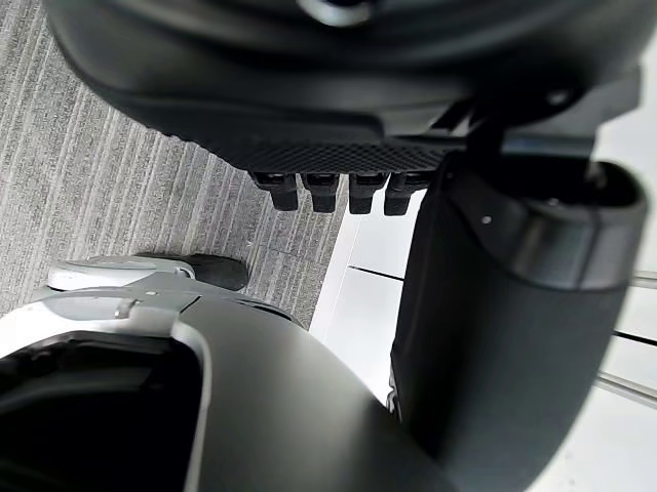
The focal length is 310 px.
> Can you tell how far point x=22, y=201 is from the camera?
[A] 0.430 metres
[B] 0.712 metres
[C] 1.177 metres
[D] 0.260 metres
A
> Can you tell how far point x=462, y=273 is from the camera?
[A] 0.036 metres
[B] 0.059 metres
B
> Can you tell how far point x=502, y=132 is from the camera?
[A] 0.113 metres
[B] 0.048 metres
[C] 0.074 metres
[D] 0.031 metres
B
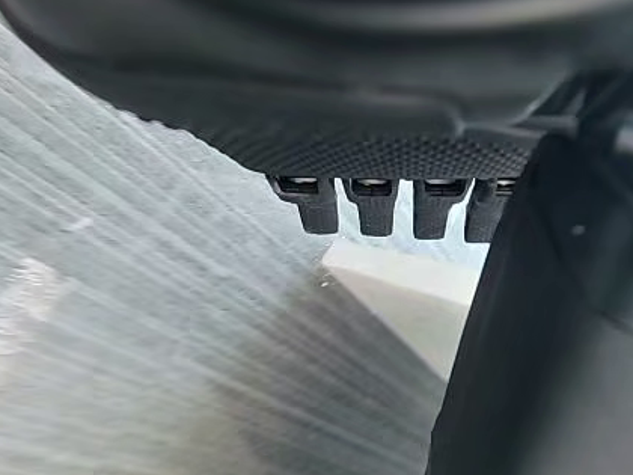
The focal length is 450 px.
> Can you tell how far point x=534, y=377 is from the camera?
[A] 0.009 metres
[B] 0.019 metres
[C] 0.039 metres
[D] 0.080 metres
C
> Can you tell how far point x=492, y=65 is from the camera?
[A] 0.044 metres
[B] 0.020 metres
[C] 0.030 metres
A
> Can you tell how far point x=294, y=395 is from the camera?
[A] 0.406 metres
[B] 1.621 metres
[C] 0.811 metres
[D] 0.203 metres
C
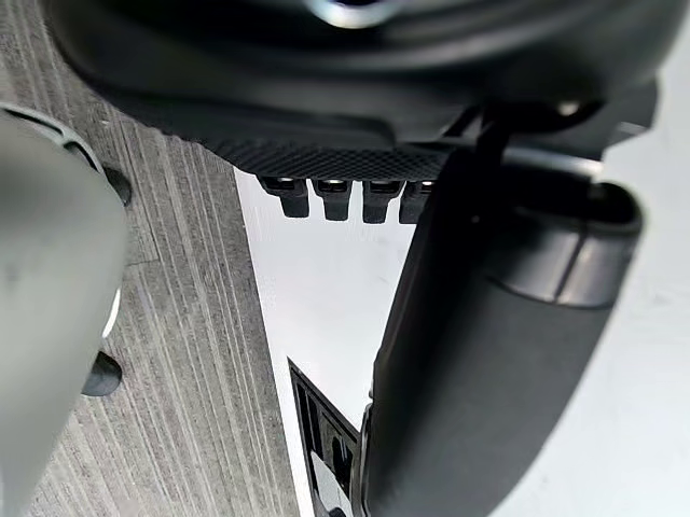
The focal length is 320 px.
> Can you tell how far point x=673, y=385 is from the camera?
[A] 0.132 metres
[B] 0.258 metres
A
> Can you tell how far point x=281, y=148 is from the camera?
[A] 0.109 metres
[B] 0.044 metres
[C] 0.070 metres
[D] 0.028 metres
C
> Can you tell how far point x=307, y=353 is from the camera?
[A] 0.474 metres
[B] 0.220 metres
A
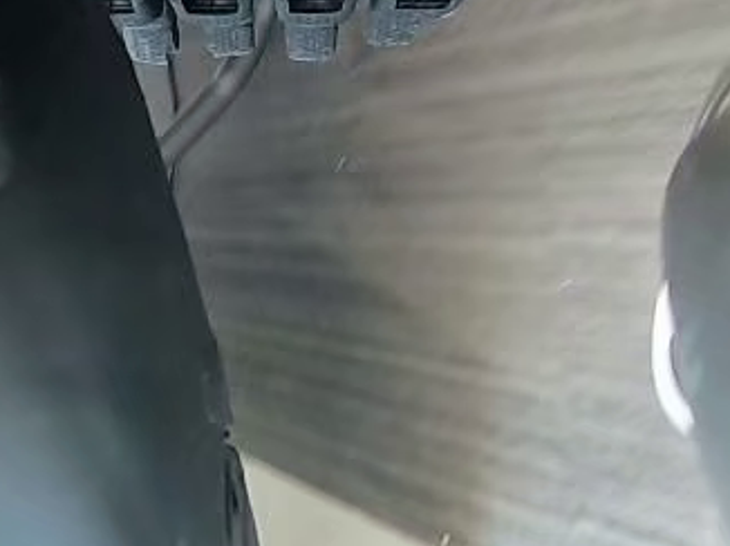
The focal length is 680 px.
> Can you tell how far point x=592, y=448 is from the camera?
[A] 2.947 metres
[B] 0.757 metres
[C] 1.493 metres
B
> Can you tell how far point x=63, y=45 is from the camera?
[A] 0.029 metres
[B] 0.057 metres
[C] 0.014 metres
[D] 0.115 metres
B
> Can you tell how far point x=563, y=231 is from the camera?
[A] 1.373 metres
[B] 0.716 metres
B
